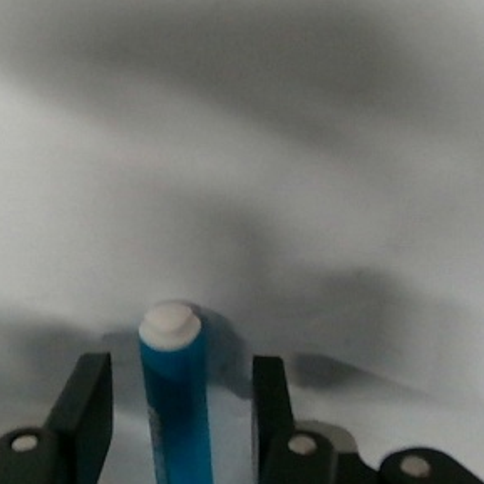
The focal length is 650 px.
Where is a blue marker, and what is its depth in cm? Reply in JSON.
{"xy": [169, 332], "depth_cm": 15.5}
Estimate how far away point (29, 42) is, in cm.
14.6
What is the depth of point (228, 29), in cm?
14.2
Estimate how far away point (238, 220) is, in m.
0.156
